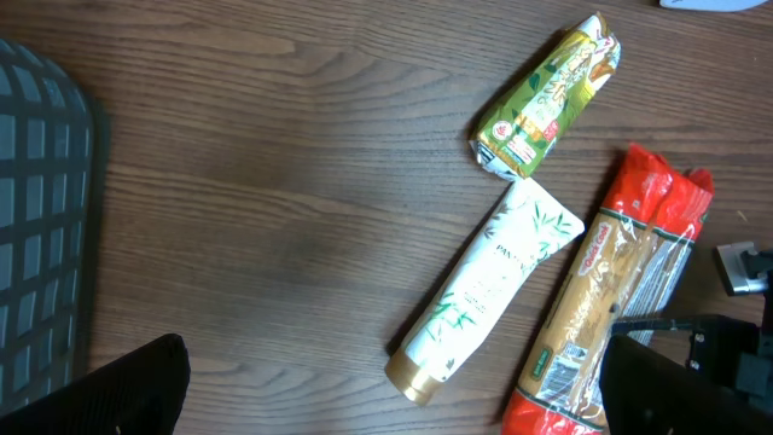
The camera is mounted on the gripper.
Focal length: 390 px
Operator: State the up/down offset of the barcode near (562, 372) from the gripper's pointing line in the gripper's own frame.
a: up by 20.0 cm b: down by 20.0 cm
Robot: b: down by 20.0 cm
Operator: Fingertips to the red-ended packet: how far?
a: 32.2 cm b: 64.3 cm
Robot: a: 32.2 cm
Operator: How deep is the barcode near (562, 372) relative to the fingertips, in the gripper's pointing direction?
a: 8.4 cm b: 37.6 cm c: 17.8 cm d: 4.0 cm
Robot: c: 17.8 cm
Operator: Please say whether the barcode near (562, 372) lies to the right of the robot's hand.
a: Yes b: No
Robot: a: Yes
